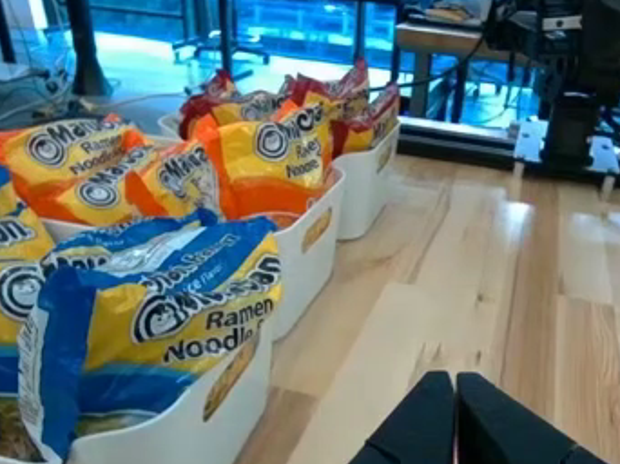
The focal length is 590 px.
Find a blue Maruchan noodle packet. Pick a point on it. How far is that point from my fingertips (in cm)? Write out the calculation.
Where the fingertips would meet: at (453, 400), depth ≈ 11.0 cm
Blue Maruchan noodle packet: at (136, 321), depth ≈ 18.9 cm
Ahead = object depth - fingertip depth = 18.9 - 11.0 = 7.9 cm
Right of the fingertips ≈ -9.5 cm
Down from the fingertips ≈ -1.1 cm
Total distance = √(ahead² + right² + down²) = √(7.9² + (-9.5)² + (-1.1)²) = 12.4 cm
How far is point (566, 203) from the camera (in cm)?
65.2
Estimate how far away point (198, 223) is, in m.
0.291
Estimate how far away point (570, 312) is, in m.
0.447
